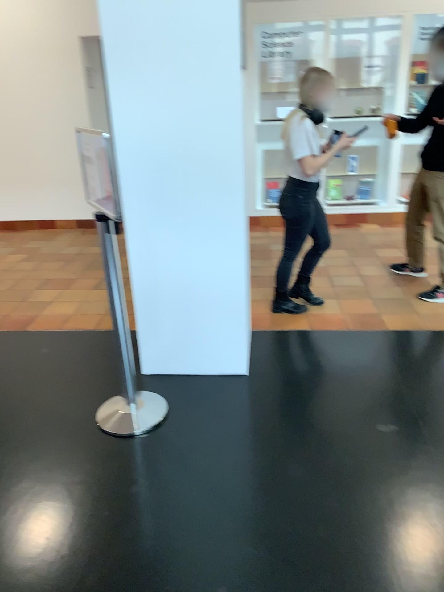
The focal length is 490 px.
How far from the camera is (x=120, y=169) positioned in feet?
7.81

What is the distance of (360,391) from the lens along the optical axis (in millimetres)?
2607

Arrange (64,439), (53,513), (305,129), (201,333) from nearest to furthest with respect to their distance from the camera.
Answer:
(53,513) → (64,439) → (201,333) → (305,129)

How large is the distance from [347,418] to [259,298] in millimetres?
1573

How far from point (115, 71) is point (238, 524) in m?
1.99

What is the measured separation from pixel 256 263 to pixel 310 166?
1.71 m

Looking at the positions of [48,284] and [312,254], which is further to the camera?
[48,284]

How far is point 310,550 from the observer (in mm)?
1709

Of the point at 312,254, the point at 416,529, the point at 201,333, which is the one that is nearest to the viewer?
the point at 416,529

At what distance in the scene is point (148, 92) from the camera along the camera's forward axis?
88.7 inches

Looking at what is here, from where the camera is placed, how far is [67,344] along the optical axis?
3.23 m

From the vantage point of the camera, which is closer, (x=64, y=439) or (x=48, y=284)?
(x=64, y=439)

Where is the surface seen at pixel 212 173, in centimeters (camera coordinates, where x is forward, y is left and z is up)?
(237, 4, 56)

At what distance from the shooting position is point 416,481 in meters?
2.00

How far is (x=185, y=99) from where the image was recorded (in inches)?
88.6

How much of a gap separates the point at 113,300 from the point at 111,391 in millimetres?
686

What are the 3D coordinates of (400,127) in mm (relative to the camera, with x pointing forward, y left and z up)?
(3543, -1292, 1171)

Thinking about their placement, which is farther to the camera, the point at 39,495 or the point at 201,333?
the point at 201,333

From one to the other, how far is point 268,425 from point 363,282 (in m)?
2.04

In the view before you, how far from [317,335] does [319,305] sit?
1.45ft

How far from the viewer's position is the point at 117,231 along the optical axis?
7.05ft

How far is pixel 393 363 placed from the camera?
2855mm

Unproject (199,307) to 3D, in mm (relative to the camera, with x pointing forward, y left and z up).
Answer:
(2643, 119, -97)
